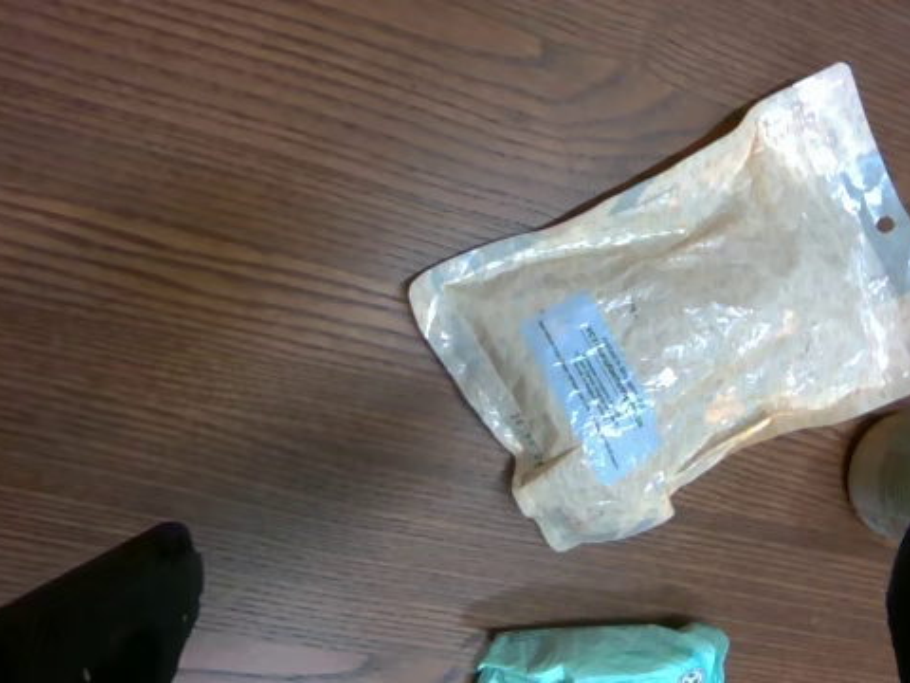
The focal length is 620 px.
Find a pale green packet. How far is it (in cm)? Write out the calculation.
Location: (600, 653)
Edge pixels: (488, 653), (725, 653)
Apparent size = 725 - 488 = 237 px
Physical size ≈ 11.1 cm
Depth = focal length * physical size / apparent size = 620 * 11.1 / 237 = 29.0 cm
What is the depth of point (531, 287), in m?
0.264
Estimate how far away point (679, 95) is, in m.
0.291
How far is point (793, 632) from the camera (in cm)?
32.2
